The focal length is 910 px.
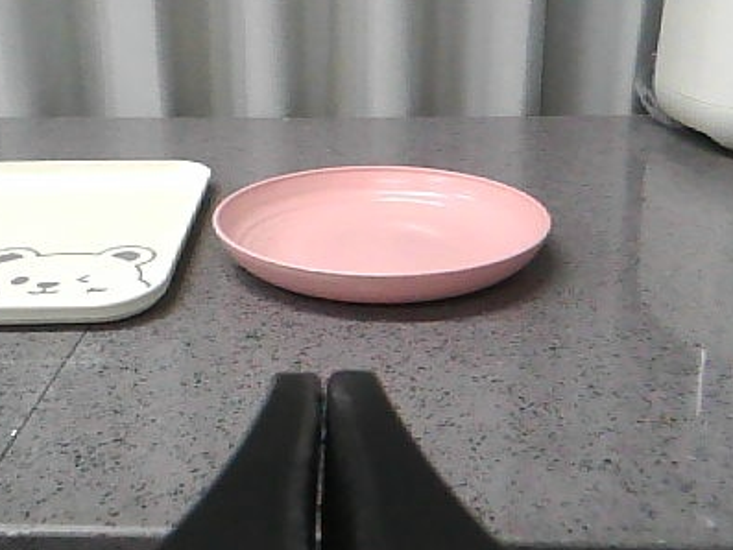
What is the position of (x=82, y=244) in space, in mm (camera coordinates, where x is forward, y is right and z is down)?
(558, -175, -18)

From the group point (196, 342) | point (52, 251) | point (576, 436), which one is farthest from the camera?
point (52, 251)

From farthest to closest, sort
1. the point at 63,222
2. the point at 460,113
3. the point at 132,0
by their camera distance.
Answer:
the point at 460,113 → the point at 132,0 → the point at 63,222

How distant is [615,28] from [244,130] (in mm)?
388

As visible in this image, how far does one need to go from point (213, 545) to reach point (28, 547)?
0.898 feet

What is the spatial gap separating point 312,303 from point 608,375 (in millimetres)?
154

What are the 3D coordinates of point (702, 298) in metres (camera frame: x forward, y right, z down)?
(0.499, 0.178, 0.012)

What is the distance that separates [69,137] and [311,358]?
0.503 metres

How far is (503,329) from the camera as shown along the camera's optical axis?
462 millimetres

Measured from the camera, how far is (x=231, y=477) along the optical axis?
9.0cm

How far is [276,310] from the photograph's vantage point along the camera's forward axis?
1.577 ft

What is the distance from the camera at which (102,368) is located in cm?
42.4

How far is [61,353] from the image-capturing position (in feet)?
1.434

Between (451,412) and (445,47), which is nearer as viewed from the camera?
(451,412)

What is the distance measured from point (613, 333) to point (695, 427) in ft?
0.281

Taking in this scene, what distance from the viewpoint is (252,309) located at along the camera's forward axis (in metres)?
0.483

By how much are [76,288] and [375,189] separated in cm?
21.8

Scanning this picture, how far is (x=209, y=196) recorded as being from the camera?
663mm

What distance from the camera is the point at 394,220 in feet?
1.943

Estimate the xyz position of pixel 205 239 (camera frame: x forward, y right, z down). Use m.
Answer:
(0.576, -0.101, -0.023)

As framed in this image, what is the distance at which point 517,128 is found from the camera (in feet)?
2.843

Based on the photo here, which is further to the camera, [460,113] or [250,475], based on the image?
[460,113]

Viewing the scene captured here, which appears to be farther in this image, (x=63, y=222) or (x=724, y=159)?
(x=724, y=159)
